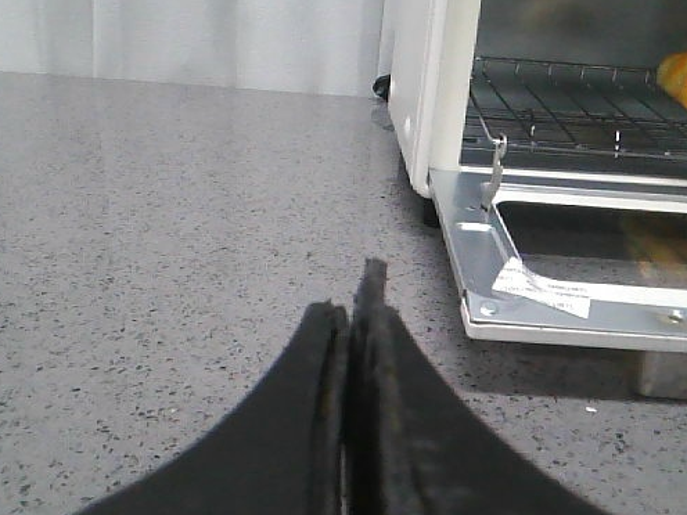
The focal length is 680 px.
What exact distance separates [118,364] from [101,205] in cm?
17.5

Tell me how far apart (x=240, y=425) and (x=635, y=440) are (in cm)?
21.7

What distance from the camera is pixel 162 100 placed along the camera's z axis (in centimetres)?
67.7

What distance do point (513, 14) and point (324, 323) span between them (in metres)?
0.528

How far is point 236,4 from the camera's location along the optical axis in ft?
2.324

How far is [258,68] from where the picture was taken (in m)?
0.742

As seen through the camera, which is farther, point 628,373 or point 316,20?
point 316,20

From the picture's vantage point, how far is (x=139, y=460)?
0.232 metres

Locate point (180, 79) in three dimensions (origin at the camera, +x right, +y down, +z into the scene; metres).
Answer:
(-0.180, -0.197, 0.745)

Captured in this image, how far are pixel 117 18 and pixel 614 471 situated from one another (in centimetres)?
66.3

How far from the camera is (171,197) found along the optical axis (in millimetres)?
446

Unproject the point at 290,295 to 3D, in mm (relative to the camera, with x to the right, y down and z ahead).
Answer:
(-26, 18, 336)

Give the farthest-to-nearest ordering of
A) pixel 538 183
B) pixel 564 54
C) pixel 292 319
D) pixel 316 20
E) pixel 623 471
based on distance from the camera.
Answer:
pixel 316 20
pixel 564 54
pixel 538 183
pixel 292 319
pixel 623 471

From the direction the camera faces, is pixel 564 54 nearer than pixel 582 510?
No

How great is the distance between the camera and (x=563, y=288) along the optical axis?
0.925ft

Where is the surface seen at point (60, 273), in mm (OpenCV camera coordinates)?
(-140, 7, 343)

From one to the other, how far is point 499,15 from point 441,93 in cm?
24.3

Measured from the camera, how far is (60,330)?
299 millimetres

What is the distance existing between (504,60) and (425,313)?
1.101 ft

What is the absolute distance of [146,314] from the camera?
12.31 inches

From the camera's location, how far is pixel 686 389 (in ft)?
0.903

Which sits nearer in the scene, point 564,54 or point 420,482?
point 420,482

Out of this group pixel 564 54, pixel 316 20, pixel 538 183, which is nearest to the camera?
pixel 538 183
